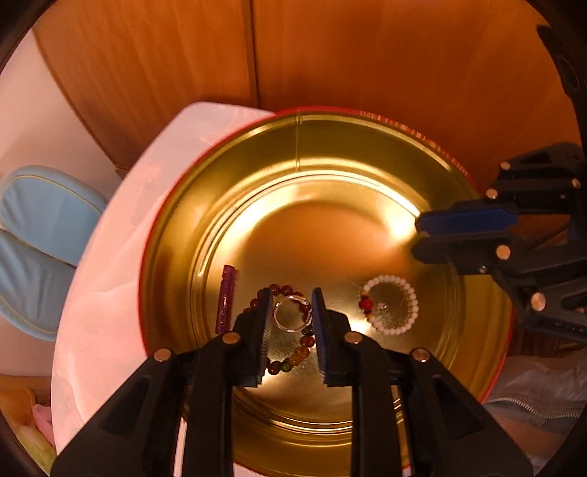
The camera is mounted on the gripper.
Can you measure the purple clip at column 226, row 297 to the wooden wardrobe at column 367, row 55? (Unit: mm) 318 millimetres
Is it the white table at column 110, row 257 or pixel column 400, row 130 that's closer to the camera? pixel column 400, row 130
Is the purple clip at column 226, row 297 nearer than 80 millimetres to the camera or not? no
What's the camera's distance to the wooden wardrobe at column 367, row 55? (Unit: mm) 200 millimetres
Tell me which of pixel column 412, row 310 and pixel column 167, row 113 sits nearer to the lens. pixel column 412, row 310
